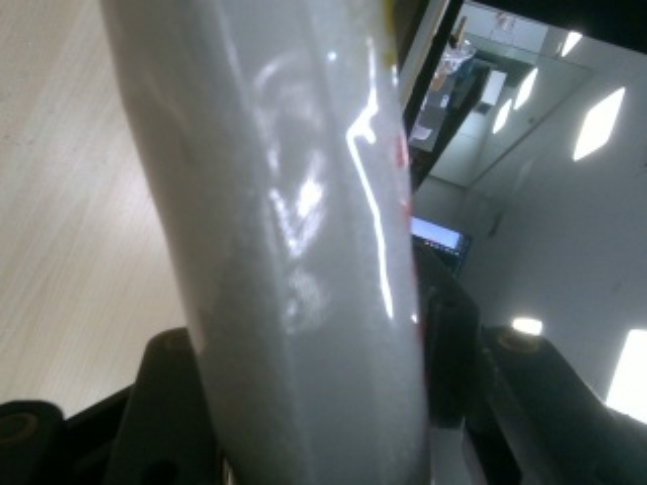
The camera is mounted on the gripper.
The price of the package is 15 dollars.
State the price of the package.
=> 15 dollars.
Which is further off, the spot at (635, 59) or the bag @ (300, 203)?
=> the spot at (635, 59)
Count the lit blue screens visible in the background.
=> There is one lit blue screen.
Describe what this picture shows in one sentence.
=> A shiny, whitish plastic-wrapped package is held up close between black gripper fingers, with a light wood-grain surface on the left and an office-like room with bright ceiling lights on the right.
